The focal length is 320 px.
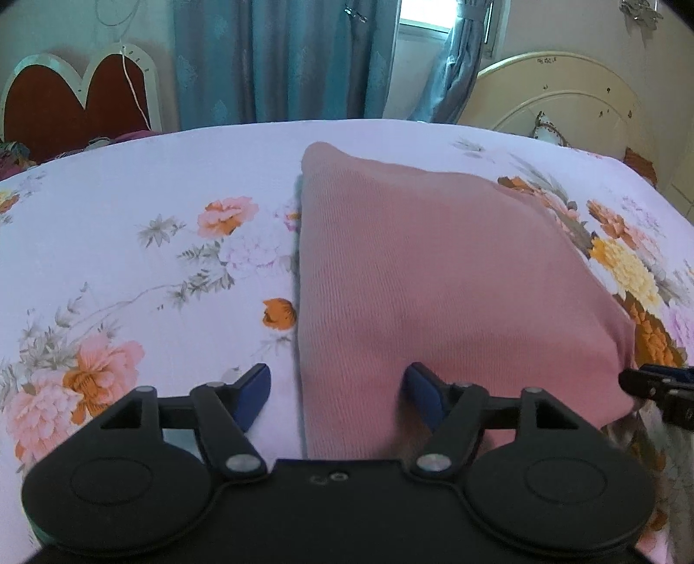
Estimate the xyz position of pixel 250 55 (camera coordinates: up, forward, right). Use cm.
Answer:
(87.8, 91.6, -34.1)

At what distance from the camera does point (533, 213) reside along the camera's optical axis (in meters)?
0.254

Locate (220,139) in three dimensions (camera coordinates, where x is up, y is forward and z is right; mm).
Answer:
(226, 412, -178)

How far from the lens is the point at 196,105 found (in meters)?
0.998

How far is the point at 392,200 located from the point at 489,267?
82 millimetres

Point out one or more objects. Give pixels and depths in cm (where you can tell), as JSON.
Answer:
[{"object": "folded pink knit garment", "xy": [434, 269], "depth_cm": 19.1}, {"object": "cream arched headboard", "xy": [555, 100], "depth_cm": 107.7}, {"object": "floral bed sheet", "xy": [130, 195], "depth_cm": 29.8}, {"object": "red heart-shaped headboard", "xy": [65, 109]}]

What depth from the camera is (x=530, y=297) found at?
0.628ft

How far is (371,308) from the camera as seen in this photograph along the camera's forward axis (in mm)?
165

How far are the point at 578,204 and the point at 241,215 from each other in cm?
45.2

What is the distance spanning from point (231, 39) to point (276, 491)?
128.2 cm

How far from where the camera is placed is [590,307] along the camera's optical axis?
0.192 m

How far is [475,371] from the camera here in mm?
157

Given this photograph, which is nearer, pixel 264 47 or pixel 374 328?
pixel 374 328

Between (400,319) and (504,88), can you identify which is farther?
(504,88)

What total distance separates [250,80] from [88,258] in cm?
109.6

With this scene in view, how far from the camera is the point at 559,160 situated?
489 mm

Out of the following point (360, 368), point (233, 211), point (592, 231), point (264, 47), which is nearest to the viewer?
point (360, 368)

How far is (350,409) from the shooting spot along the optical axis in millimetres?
134
